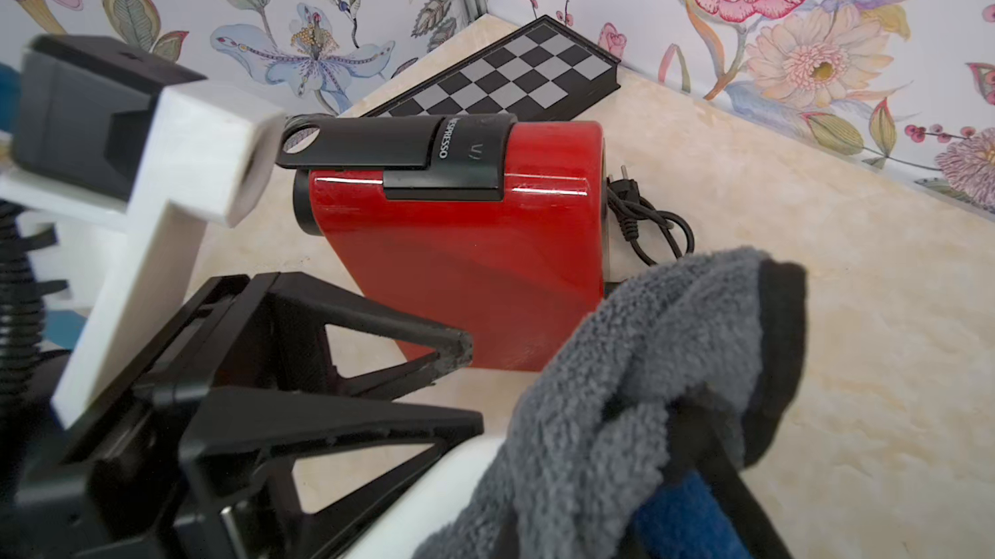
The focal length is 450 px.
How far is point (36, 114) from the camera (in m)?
0.101
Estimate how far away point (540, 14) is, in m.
0.700
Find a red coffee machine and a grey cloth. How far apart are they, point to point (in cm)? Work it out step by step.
Red coffee machine: at (452, 207), depth ~ 26.3 cm
Grey cloth: at (675, 333), depth ~ 8.5 cm
Offset across the image ~ 9.2 cm
Depth offset = 26.3 - 8.5 = 17.8 cm
Total distance = sqrt(offset across the image**2 + depth offset**2) = sqrt(9.2**2 + 17.8**2) = 20.0 cm
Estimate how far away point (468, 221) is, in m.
0.266
